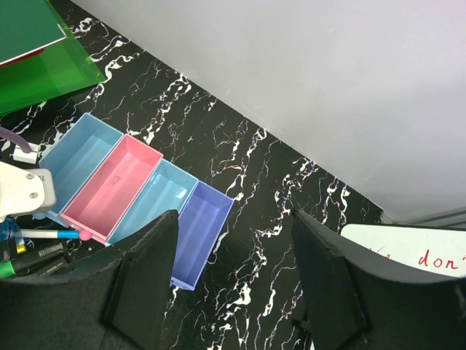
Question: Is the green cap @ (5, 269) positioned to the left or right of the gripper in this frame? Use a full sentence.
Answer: The lateral correction needed for the green cap @ (5, 269) is to the left.

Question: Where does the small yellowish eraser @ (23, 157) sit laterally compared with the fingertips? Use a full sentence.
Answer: Relative to the jaws, the side-to-side position of the small yellowish eraser @ (23, 157) is 0.20 m left.

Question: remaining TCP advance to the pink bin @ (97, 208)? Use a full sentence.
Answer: Only counting the approach direction, the pink bin @ (97, 208) is forward of the fingertip plane by 0.20 m.

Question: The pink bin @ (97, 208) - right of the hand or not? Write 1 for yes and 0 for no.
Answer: 0

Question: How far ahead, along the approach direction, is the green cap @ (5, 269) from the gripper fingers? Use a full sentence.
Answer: The axial distance from the jaws to the green cap @ (5, 269) is 0.08 m.

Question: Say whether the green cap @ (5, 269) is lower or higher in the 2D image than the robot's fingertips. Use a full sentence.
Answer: The green cap @ (5, 269) is lower in the 2D image.

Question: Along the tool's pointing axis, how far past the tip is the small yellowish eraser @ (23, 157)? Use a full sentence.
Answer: Along the gripper's pointing direction, the small yellowish eraser @ (23, 157) lies ahead of the fingertips by 0.11 m.

